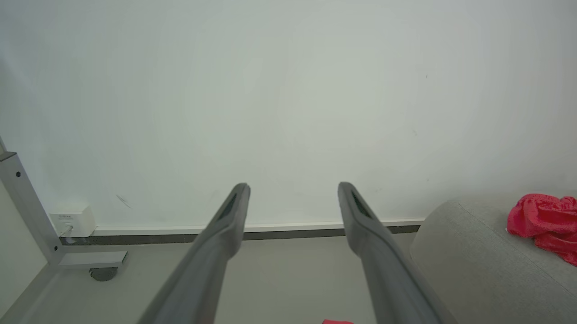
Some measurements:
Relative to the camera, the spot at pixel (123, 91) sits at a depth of 0.514 meters.
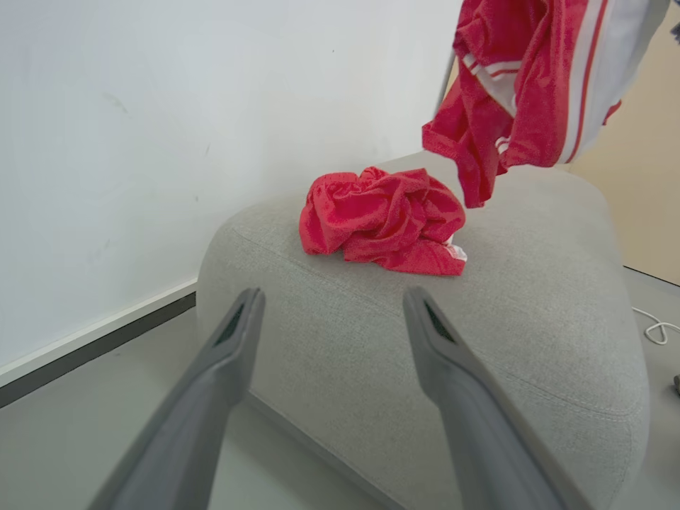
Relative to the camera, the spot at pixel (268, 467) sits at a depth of 0.498 meters.
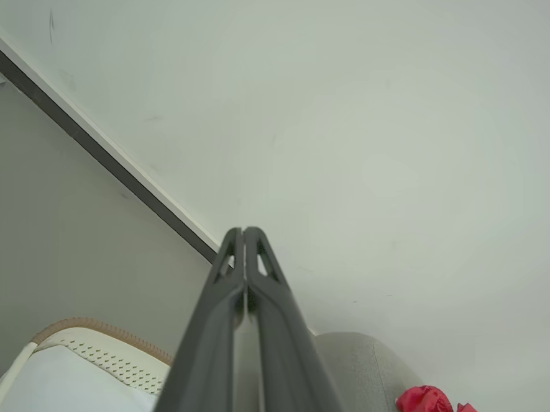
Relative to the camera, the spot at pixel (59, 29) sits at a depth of 0.548 meters.
